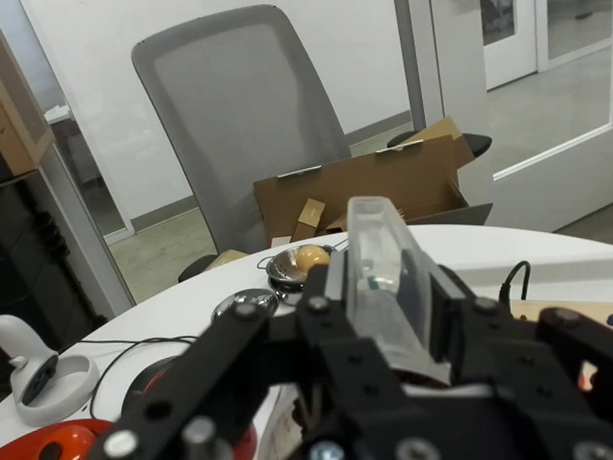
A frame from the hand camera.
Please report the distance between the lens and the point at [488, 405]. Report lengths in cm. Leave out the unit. 9.7
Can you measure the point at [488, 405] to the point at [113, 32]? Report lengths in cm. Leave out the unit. 254.7
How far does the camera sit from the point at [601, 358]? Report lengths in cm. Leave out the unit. 11.0
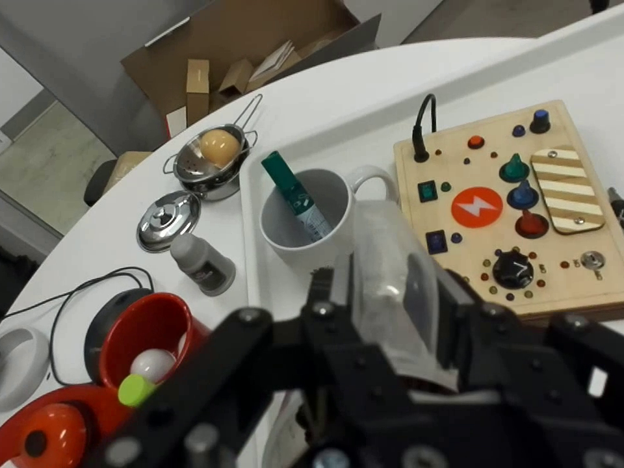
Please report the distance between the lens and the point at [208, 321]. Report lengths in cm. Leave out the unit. 51.4
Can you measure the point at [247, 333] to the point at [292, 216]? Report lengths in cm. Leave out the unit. 32.6
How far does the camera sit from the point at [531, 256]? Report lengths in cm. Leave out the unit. 37.8
